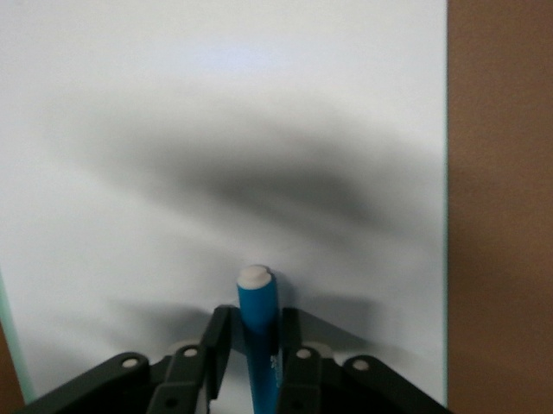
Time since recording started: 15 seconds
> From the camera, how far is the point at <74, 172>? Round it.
That's 0.15 meters.
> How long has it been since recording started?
15 seconds
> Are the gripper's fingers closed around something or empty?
They are closed around a blue, pen-like object.
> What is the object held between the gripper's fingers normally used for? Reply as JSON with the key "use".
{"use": "writing or drawing"}
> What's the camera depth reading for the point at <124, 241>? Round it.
I'd estimate 0.16 meters.
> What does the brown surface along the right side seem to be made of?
Possibly cork or brown board
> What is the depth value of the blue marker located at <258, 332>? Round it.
The blue marker located at <258, 332> sits about 0.15 meters away.
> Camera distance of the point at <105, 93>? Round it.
0.14 meters.
